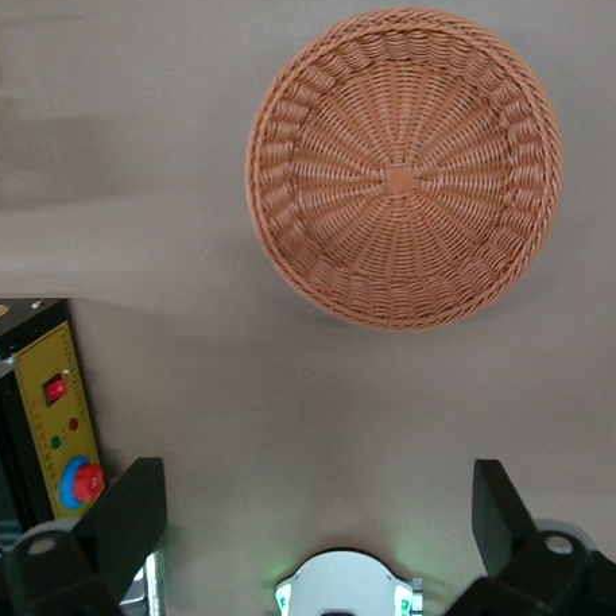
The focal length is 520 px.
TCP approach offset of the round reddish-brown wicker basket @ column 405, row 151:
37.9 cm
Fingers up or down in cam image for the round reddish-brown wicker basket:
up
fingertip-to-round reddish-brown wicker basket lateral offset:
5.6 cm right
